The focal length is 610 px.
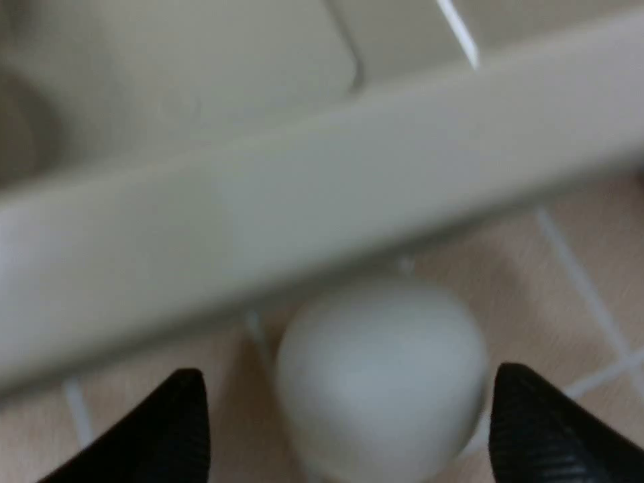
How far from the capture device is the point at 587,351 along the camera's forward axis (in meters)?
0.14

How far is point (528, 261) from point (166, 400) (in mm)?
91

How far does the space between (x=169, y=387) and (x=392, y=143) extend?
0.238ft

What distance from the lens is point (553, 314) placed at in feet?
0.47

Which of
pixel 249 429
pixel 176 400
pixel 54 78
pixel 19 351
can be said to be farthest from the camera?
pixel 54 78

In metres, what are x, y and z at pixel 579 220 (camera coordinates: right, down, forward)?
(0.065, -0.005, 0.152)

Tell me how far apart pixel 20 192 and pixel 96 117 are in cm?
2.5

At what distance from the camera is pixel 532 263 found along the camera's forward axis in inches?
5.74

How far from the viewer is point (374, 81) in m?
0.16

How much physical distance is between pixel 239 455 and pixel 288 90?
88mm

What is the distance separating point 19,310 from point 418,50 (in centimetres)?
14.3

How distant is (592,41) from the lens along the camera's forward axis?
5.5 cm

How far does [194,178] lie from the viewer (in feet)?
0.15

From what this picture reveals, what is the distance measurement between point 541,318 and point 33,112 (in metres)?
0.13

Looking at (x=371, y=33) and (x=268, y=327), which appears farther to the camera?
(x=371, y=33)

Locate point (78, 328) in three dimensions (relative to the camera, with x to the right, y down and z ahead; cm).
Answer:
(-1.6, 0.6, 4.1)

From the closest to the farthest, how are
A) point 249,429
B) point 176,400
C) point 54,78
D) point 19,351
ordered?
point 19,351 → point 176,400 → point 249,429 → point 54,78

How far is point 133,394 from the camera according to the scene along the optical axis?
12.4 centimetres

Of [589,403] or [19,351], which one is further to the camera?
[589,403]

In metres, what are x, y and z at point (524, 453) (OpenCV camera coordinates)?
(0.034, 0.035, 0.100)

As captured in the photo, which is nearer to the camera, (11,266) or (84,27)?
(11,266)

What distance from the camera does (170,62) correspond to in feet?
0.50

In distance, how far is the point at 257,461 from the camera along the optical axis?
0.402 ft
